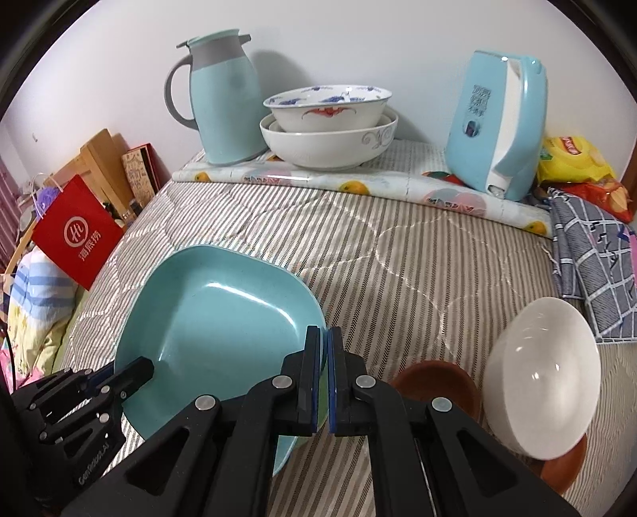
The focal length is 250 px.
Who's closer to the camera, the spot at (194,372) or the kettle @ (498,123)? the spot at (194,372)
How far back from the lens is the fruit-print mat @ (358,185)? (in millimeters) about 278 millimeters
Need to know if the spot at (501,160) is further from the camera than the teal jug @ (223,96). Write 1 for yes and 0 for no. 0
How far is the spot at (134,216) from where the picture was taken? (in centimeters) about 54.0 centimeters
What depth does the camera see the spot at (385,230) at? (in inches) about 10.2 inches
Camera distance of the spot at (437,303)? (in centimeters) about 20.4 centimeters
